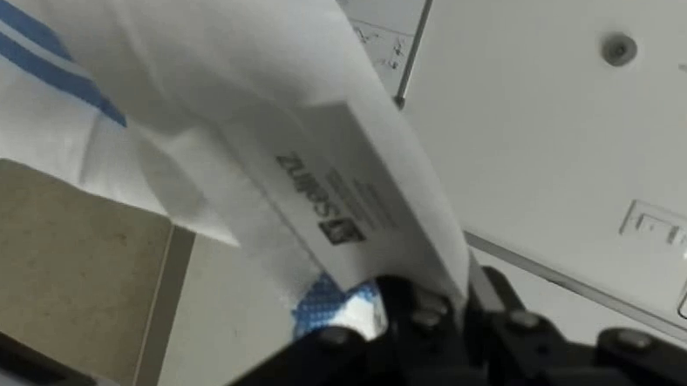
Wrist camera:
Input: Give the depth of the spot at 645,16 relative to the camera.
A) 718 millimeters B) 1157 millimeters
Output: B) 1157 millimeters
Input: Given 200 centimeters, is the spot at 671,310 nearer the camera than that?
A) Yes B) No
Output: A) Yes
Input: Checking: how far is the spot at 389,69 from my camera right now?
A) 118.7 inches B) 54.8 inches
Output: B) 54.8 inches
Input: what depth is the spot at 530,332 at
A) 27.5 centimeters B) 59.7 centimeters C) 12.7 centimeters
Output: C) 12.7 centimeters
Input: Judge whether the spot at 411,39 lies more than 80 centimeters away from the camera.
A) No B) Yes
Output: B) Yes
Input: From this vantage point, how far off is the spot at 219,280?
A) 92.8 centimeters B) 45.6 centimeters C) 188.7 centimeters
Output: C) 188.7 centimeters
